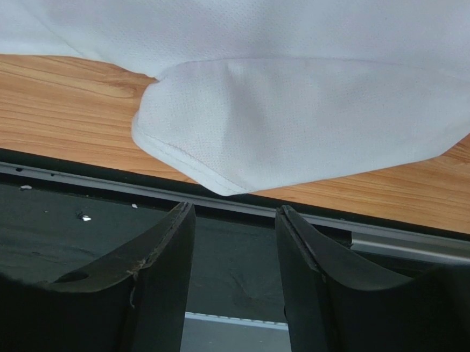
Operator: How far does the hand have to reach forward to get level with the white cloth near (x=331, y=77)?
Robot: Approx. 72 mm
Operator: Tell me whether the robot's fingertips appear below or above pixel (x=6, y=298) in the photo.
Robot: Above
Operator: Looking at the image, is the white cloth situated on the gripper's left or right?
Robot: Right
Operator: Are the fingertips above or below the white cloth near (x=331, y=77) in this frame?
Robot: Below
